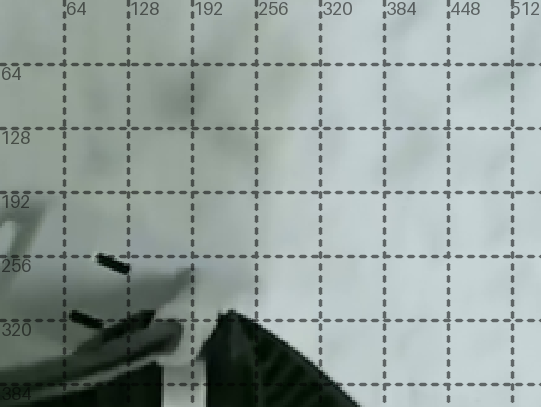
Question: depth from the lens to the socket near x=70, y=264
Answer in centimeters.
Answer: 13.7

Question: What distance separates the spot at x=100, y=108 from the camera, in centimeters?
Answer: 13.5

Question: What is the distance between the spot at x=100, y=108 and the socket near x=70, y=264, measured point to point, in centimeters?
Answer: 2.9

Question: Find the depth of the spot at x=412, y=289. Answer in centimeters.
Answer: 14.0

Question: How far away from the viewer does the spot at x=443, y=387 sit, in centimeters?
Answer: 14.2

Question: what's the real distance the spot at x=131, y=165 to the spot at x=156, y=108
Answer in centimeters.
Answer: 1.1

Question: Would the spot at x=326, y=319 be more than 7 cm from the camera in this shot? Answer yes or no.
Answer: Yes.

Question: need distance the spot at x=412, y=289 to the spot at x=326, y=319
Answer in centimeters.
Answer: 1.7

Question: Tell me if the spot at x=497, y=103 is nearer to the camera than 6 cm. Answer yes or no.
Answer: No.

